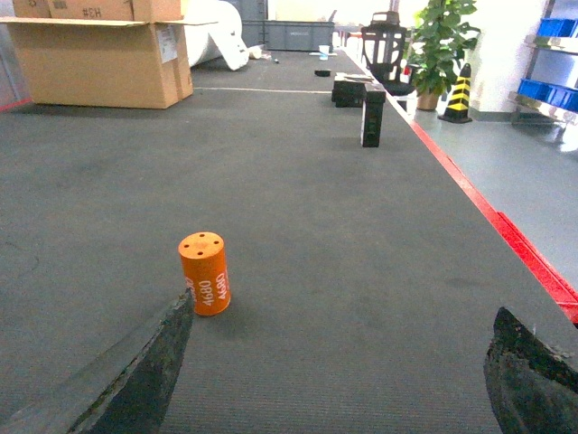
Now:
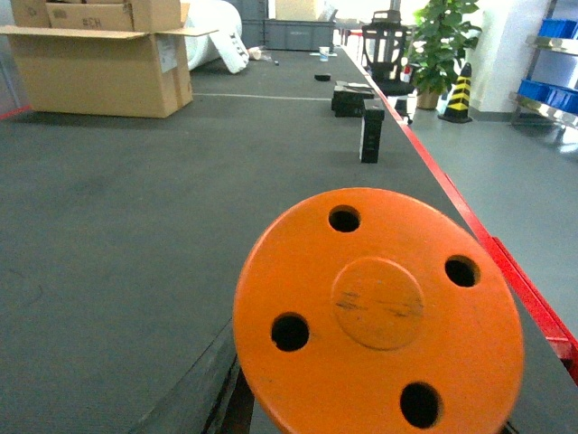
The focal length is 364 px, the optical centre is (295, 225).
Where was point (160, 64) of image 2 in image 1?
[160, 54]
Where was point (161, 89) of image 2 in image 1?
[161, 79]
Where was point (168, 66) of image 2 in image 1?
[168, 56]
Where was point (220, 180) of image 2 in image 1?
[221, 162]
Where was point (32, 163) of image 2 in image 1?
[31, 148]
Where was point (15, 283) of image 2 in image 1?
[12, 254]
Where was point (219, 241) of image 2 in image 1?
[220, 217]
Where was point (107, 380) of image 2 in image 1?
[103, 342]
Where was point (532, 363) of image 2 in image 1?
[542, 326]
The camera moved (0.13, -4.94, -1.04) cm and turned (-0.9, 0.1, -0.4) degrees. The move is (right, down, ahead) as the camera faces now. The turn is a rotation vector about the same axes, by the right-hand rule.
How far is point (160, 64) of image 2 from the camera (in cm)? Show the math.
Same point in image 1: (160, 54)
Lens distortion: small
With the camera's turn undone = (160, 54) rotated by (0.9, -0.1, 0.4) degrees = (159, 46)
Disparity in y = 46 − 64 = -18 px
Pixels from centre = 46 − 225 = -179 px
Depth = (focal length × move down − pixels from centre × move ahead) / disparity = (364 × (-4.94) − (-179) × (-1.04)) / (-18) = (-1798.16 − 186.16) / (-18) = -1984.32 / (-18) = 110.2 cm
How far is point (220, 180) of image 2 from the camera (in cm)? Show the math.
Same point in image 1: (221, 162)
Lens distortion: small
With the camera's turn undone = (221, 162) rotated by (0.9, -0.1, 0.4) degrees = (221, 156)
Disparity in y = 156 − 180 = -24 px
Pixels from centre = 156 − 225 = -69 px
Depth = (focal length × move down − pixels from centre × move ahead) / disparity = (364 × (-4.94) − (-69) × (-1.04)) / (-24) = (-1798.16 − 71.76) / (-24) = -1869.92 / (-24) = 77.9 cm
